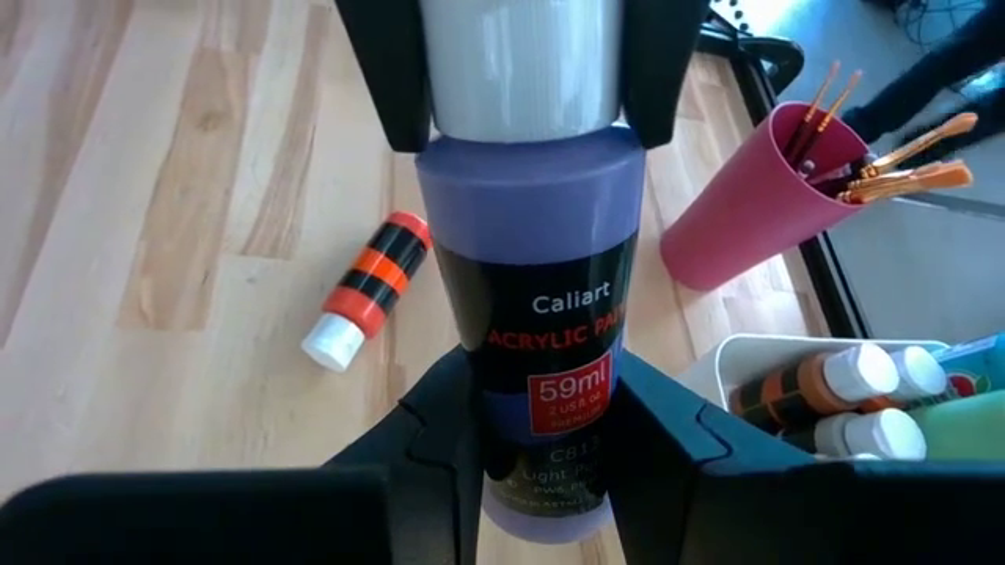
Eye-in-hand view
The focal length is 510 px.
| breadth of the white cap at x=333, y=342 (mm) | 26 |
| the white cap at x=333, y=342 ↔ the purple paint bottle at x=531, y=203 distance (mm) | 232 |
